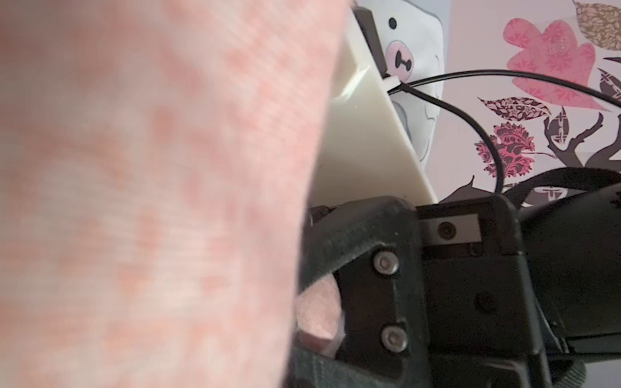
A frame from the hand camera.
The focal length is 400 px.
### From this vantage point, how far off is the surface at 363,320?
133 millimeters

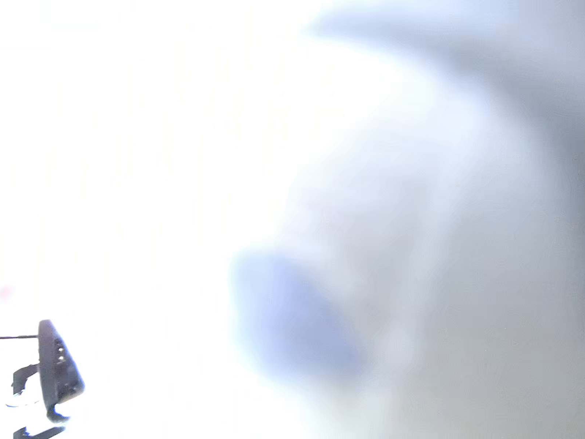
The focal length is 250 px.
### From this vantage point, how far off is the surface at 229,391?
128 millimeters

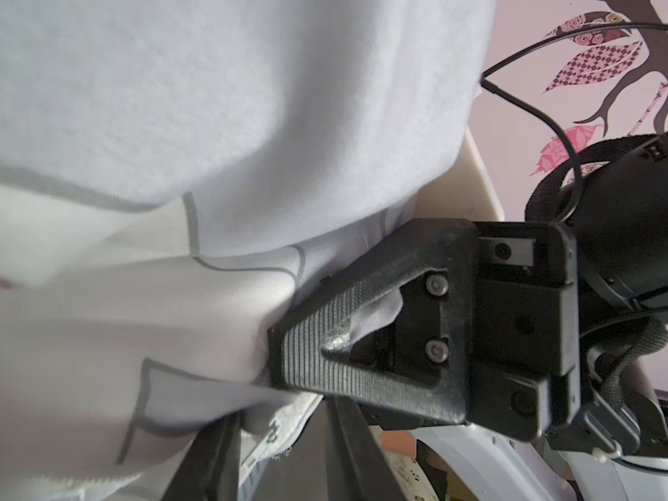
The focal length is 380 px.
### From this vantage point, how far off is the surface at 630,324?
207 millimeters

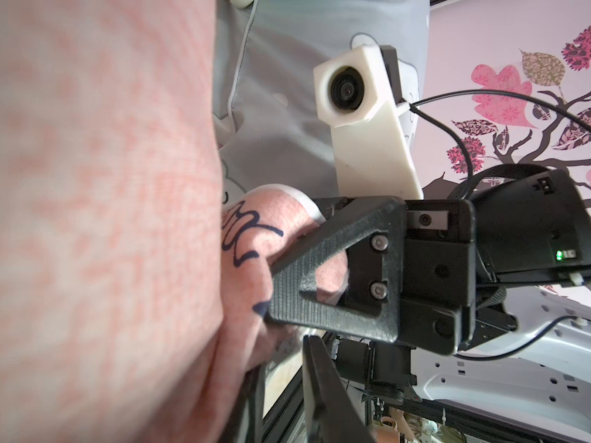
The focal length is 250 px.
### From this vantage point, how far off is the surface at 563,248?
149 millimeters

